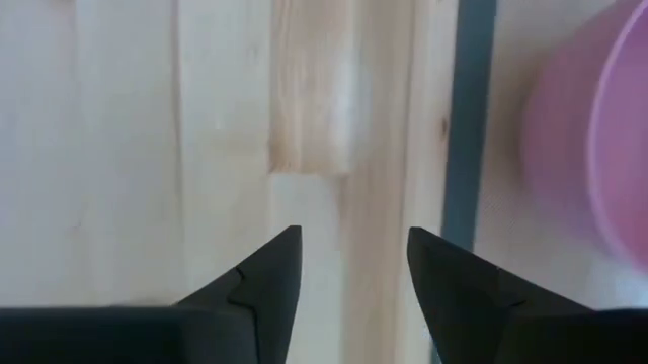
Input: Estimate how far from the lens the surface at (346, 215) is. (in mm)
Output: 189
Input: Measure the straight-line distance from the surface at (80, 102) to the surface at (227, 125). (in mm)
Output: 67
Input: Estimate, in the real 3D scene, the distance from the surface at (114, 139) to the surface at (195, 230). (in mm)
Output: 59
